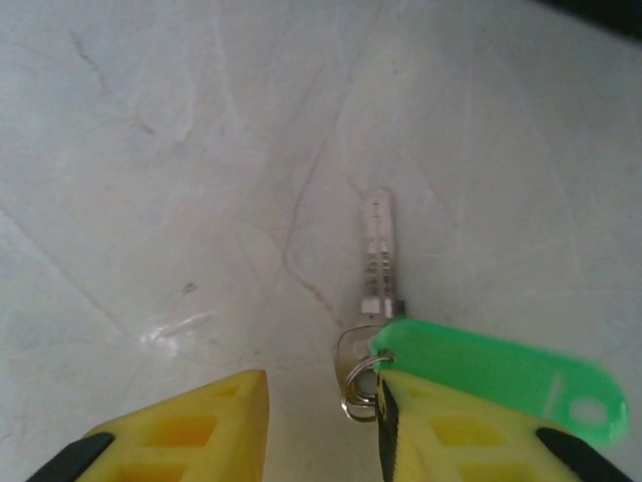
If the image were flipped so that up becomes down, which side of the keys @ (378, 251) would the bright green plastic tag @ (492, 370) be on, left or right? right
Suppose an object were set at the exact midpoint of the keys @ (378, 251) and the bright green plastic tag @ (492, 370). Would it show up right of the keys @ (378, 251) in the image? yes
